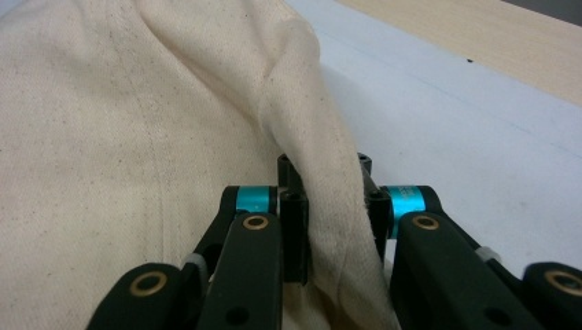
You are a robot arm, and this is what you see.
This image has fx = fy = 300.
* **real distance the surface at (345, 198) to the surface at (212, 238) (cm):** 4
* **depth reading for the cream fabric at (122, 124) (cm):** 15
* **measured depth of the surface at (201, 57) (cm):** 13
